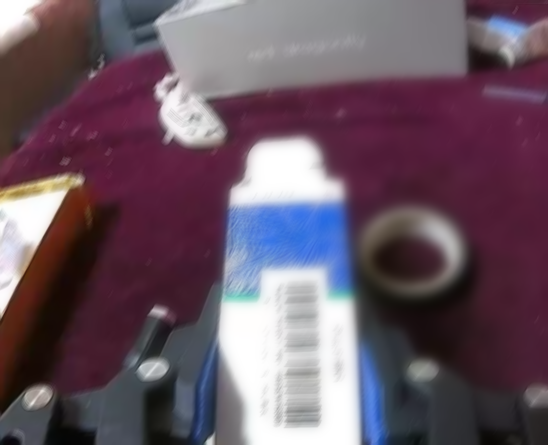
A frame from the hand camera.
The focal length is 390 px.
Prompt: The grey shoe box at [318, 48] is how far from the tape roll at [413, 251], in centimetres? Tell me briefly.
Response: About 21 centimeters.

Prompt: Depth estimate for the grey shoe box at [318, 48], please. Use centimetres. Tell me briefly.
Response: 32 centimeters or so.

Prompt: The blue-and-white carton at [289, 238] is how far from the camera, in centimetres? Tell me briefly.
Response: Around 11 centimeters.

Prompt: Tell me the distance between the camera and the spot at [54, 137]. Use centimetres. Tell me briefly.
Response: Depth: 48 centimeters.

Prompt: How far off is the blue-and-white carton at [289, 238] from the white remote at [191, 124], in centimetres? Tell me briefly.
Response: I get 26 centimeters.

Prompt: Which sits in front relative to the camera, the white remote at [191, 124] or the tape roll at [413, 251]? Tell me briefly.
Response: The tape roll, I think.

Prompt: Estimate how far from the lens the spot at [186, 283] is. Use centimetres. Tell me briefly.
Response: Roughly 24 centimeters.

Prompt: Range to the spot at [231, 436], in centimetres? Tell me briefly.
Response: Roughly 8 centimeters.

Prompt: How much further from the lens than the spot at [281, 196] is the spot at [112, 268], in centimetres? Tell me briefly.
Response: The spot at [112, 268] is farther by 15 centimeters.

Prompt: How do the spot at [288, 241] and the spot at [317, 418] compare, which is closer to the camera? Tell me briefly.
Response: The spot at [317, 418] is closest.

